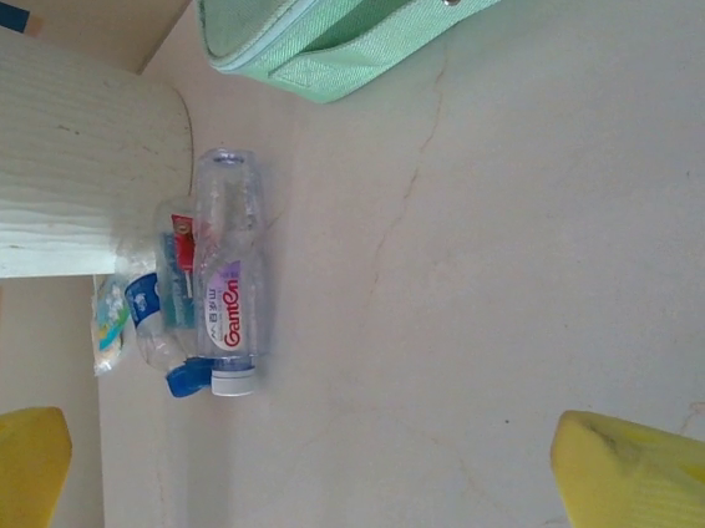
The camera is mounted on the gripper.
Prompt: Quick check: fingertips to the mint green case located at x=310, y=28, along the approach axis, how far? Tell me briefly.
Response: Close to 0.203 m.

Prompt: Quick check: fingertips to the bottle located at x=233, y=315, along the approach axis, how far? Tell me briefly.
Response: Close to 0.225 m.

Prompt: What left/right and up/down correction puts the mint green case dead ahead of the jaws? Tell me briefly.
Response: About 0.000 m left and 0.066 m up.

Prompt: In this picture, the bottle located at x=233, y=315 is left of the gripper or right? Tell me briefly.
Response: Looks like left.

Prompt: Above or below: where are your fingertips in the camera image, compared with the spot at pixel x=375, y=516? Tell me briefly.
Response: The fingertips appear above the spot at pixel x=375, y=516 in the camera image.

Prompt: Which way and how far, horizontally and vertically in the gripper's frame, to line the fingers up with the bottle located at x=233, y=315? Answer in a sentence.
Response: Shift 0.054 m left and 0.121 m down.

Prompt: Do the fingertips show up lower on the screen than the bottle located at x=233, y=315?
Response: Yes.

